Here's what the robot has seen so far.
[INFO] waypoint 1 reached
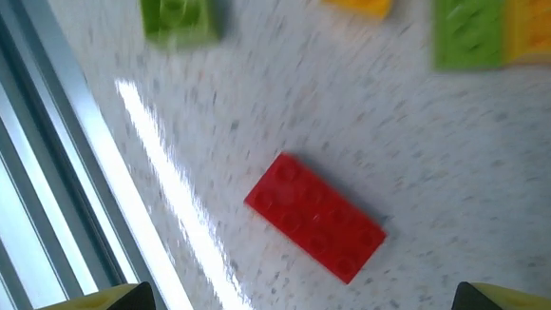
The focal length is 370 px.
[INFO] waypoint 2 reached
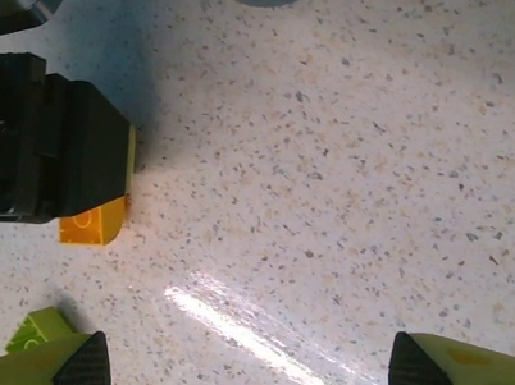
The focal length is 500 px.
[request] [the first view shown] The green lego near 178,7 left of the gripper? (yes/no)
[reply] yes
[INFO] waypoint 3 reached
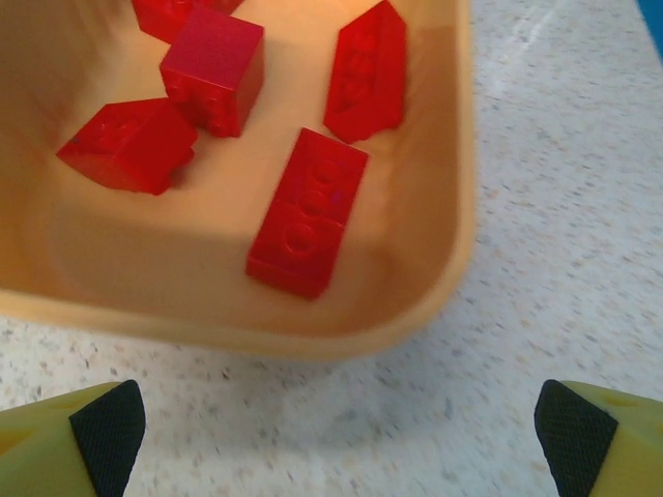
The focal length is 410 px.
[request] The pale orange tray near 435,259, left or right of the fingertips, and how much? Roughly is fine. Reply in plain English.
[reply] To line the gripper up with the pale orange tray near 435,259, it needs to move 32 millimetres to the right.
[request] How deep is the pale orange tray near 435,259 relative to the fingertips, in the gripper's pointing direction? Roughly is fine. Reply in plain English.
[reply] The axial distance from the jaws to the pale orange tray near 435,259 is 49 millimetres.
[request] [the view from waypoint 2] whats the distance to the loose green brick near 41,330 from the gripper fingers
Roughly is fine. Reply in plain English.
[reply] The loose green brick near 41,330 lies roughly 227 millimetres from the fingertips.
